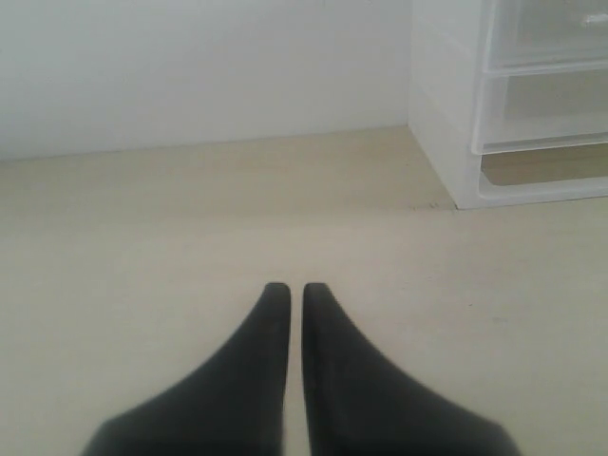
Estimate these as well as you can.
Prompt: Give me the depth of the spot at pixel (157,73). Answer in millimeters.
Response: I'd say 626 millimeters.

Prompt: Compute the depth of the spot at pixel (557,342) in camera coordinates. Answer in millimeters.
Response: About 321 millimeters.

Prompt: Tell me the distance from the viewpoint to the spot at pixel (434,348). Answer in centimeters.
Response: Close to 32.5 centimeters.

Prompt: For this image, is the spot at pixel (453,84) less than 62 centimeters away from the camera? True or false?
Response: True.

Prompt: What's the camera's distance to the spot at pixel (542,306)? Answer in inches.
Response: The spot at pixel (542,306) sits about 13.8 inches away.

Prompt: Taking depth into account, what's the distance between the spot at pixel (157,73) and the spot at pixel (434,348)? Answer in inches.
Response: approx 19.6 inches

